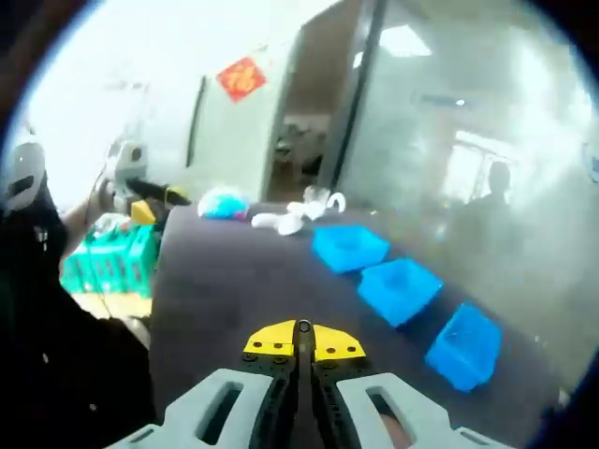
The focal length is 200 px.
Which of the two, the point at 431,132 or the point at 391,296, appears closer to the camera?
the point at 391,296

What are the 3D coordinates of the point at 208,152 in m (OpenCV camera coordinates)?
(-0.847, -0.654, 1.412)

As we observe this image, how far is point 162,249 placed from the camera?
0.34m

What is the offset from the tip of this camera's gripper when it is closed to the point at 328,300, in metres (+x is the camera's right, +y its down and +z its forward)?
(0.021, 0.065, 0.201)

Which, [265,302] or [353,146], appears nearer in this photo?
[265,302]

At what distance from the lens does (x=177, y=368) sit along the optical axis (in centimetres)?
14.9

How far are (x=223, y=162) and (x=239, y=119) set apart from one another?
1.285 ft

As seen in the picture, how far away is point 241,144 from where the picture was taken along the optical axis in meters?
1.49

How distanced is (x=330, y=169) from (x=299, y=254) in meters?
0.57

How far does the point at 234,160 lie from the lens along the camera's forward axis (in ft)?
5.03

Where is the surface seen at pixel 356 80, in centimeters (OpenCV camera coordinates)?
(20.7, -67.2, 68.3)

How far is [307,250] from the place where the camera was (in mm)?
475

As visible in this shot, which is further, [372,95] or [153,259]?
[153,259]

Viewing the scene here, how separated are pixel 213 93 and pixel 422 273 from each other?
1771 millimetres

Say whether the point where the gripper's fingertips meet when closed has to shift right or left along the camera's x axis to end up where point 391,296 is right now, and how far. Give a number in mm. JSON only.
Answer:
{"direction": "right", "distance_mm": 123}

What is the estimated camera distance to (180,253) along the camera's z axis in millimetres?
340

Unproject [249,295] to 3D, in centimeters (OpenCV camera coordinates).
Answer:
(-9.7, 10.4, 29.9)

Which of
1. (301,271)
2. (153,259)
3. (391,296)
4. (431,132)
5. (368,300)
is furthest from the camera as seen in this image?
(153,259)

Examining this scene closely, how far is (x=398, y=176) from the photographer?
2.111ft

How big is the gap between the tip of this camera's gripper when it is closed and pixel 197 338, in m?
0.19

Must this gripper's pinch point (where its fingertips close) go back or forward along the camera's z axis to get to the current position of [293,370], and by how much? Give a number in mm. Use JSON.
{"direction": "back", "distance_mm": 65}

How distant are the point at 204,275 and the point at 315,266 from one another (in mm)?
228

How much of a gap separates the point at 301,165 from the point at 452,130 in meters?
1.31

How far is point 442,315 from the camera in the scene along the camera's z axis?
12.89 inches

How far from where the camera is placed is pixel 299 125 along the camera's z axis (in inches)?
55.74

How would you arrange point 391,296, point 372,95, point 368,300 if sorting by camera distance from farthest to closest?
point 372,95, point 368,300, point 391,296

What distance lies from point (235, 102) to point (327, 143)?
3.336 ft
